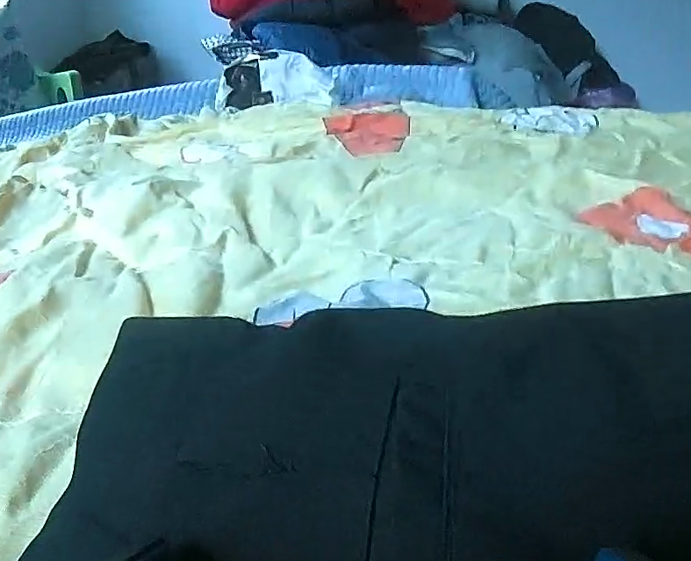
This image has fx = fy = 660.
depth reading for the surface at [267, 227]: 0.38 meters
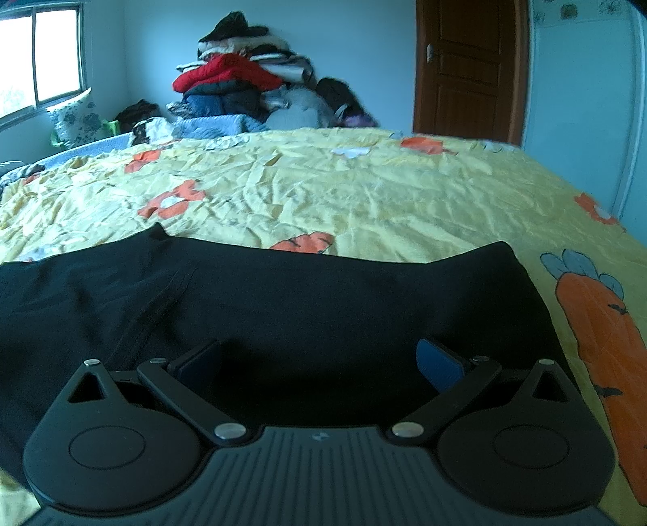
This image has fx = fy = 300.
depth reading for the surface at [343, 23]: 1.71 meters
